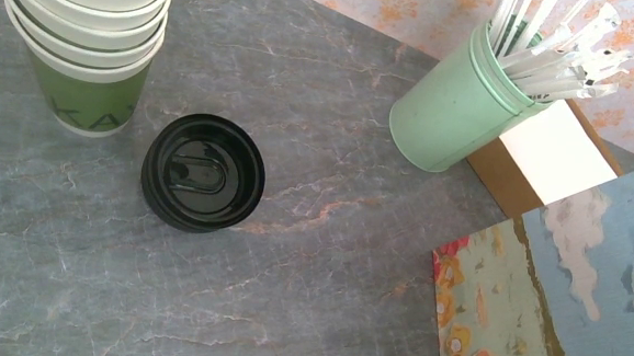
Suppose the photo fades out column by column, beginning on the left. Is the black lid at (202,173) gone before the middle of the picture?
Answer: Yes
Which way, right or left, should the black lid at (202,173) be pushed, as seen from the camera, to bring it to the middle of the picture?
Answer: Right
